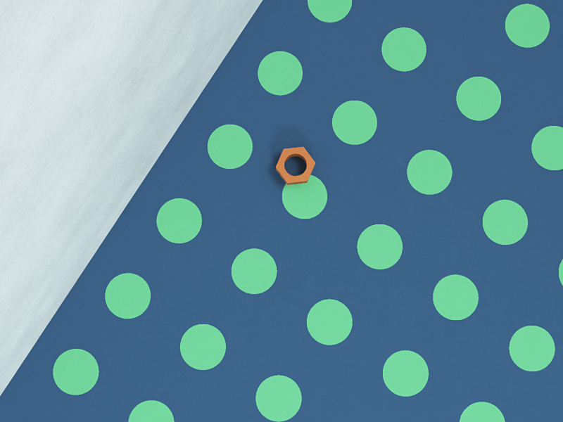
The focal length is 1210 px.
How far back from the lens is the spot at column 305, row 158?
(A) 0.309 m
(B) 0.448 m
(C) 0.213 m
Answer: B
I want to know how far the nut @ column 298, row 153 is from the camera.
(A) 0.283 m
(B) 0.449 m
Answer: B
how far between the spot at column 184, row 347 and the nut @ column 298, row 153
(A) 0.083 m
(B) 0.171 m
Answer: A
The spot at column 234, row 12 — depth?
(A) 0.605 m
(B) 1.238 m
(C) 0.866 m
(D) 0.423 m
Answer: D
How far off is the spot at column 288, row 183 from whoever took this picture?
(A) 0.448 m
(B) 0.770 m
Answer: A
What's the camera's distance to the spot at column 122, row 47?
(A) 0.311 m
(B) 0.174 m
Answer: A
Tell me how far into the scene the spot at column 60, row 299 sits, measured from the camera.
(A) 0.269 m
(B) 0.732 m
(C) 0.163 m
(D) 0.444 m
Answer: D
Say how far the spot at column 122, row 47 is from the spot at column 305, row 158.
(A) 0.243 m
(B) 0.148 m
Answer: B
